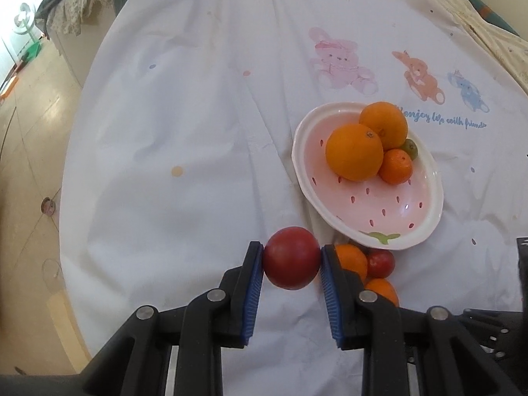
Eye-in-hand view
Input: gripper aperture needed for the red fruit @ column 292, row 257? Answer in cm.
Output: Around 2.7 centimeters, I'd say.
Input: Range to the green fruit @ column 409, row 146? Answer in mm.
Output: The depth is 271 millimeters.
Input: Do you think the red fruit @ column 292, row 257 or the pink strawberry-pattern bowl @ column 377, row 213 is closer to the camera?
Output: Pretty sure it's the red fruit.
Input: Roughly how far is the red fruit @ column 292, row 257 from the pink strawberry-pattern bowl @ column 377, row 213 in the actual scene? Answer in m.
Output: Approximately 0.180 meters.
